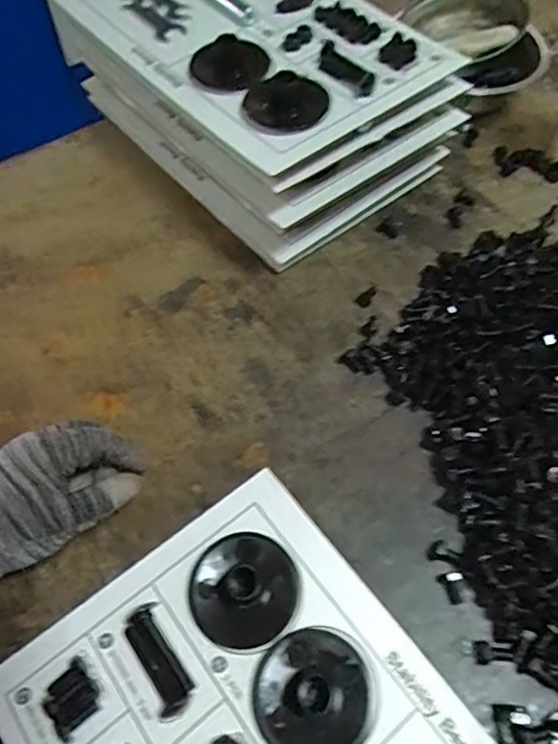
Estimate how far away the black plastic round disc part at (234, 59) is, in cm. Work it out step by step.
Opposite edges: (188, 65), (270, 65)
Real size ≈ 7.2 cm
Size in the image = 270 − 188 = 82 px
Focal length ≈ 550 px
Depth = focal length × real size / size in the image = 550 × 7.2 / 82 = 48.3 cm
